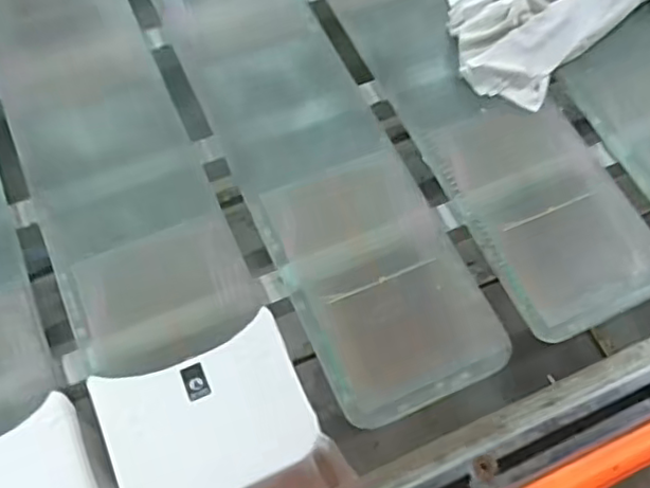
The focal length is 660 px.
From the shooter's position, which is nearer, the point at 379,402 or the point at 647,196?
the point at 379,402

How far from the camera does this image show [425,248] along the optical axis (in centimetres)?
77.7

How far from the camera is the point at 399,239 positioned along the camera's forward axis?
79.2 centimetres

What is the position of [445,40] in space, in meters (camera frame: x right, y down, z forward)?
(0.174, -0.285, 0.953)

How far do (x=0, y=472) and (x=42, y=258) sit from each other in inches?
9.89

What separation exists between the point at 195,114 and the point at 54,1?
0.315m

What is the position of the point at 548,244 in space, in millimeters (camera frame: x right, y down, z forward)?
(271, -2, 767)

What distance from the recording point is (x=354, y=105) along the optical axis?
0.913 metres

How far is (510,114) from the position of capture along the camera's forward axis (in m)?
0.880

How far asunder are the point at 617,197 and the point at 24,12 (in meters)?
0.869

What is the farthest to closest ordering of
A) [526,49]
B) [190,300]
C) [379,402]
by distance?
1. [526,49]
2. [190,300]
3. [379,402]

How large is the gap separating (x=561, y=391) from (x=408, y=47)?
527mm

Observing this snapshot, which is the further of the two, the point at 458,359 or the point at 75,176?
the point at 75,176

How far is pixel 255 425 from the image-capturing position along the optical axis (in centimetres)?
70.2

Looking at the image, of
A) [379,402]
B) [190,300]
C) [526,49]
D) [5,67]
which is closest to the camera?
[379,402]

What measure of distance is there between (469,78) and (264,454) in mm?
563

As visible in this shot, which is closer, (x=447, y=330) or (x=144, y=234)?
(x=447, y=330)

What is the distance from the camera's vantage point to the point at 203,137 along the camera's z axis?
914mm

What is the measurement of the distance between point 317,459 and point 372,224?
288 millimetres

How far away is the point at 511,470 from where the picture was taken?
61.2cm

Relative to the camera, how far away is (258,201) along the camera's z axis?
85.0 cm

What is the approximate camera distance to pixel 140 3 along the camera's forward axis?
1060 millimetres

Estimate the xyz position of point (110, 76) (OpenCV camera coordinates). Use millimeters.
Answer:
(-280, -221, 994)
